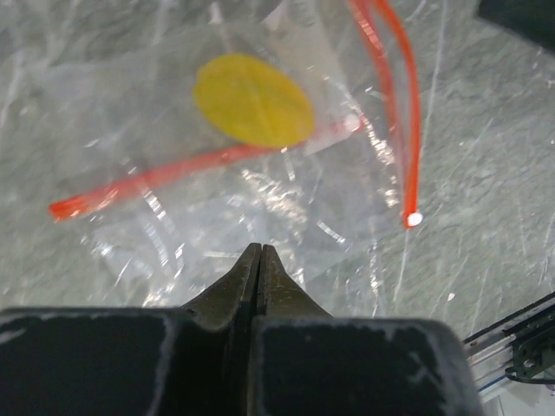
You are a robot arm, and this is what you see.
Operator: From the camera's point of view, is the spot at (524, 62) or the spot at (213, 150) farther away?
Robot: The spot at (524, 62)
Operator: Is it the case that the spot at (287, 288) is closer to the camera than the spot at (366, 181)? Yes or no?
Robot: Yes
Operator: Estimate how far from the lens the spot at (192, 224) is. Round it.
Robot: 12 inches
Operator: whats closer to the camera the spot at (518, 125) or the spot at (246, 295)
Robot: The spot at (246, 295)
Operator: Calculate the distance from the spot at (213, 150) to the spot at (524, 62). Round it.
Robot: 13 inches
